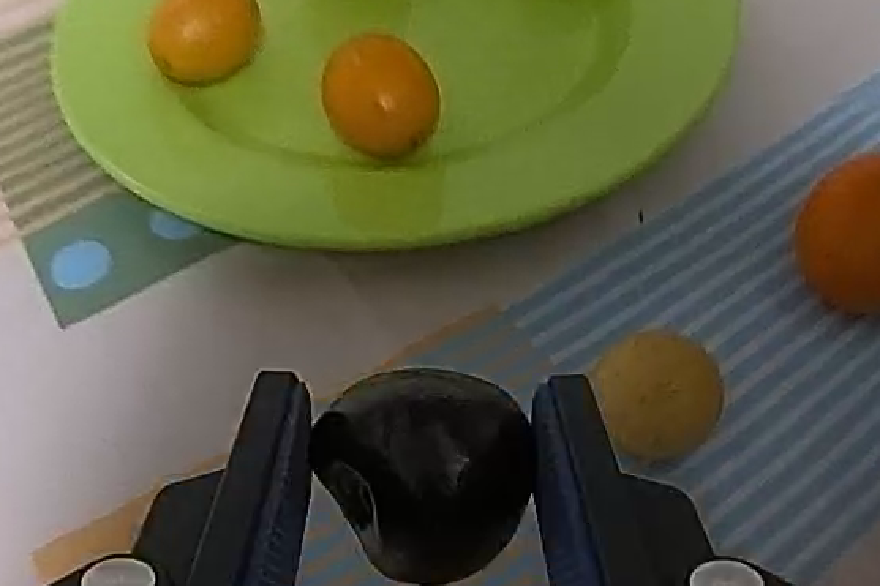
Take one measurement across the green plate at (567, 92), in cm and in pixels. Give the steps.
True span ≈ 21.3 cm
Edge pixels: (54, 39), (735, 39)
Span in the image = 735 - 54 = 681 px
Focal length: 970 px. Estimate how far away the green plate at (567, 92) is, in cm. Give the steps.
Depth = focal length · true span / span in the image = 970 · 21.3 / 681 = 30.3 cm
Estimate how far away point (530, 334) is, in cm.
23.2
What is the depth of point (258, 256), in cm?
25.4
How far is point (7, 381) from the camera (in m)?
0.23
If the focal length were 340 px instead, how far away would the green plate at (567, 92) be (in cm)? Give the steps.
Depth = focal length · true span / span in the image = 340 · 21.3 / 681 = 10.6 cm
